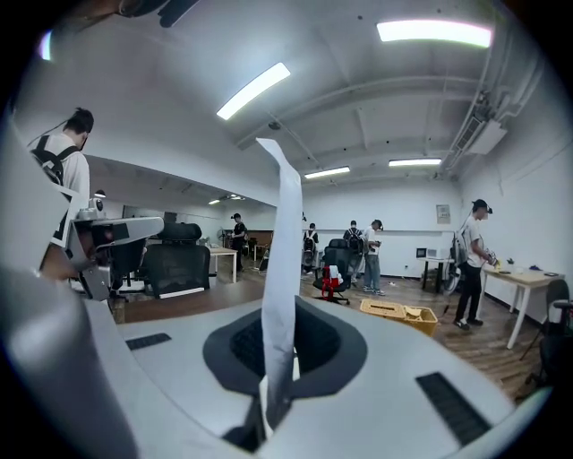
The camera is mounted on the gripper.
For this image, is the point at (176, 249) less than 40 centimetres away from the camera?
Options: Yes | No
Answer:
No
